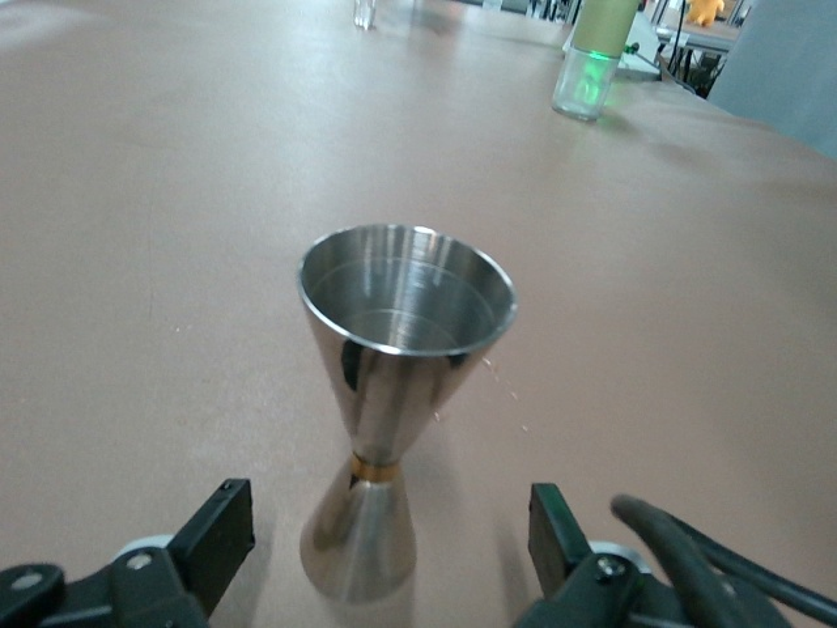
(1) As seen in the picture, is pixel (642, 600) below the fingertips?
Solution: yes
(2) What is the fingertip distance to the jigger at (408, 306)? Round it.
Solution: 7 cm
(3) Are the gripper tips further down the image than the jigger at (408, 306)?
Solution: yes
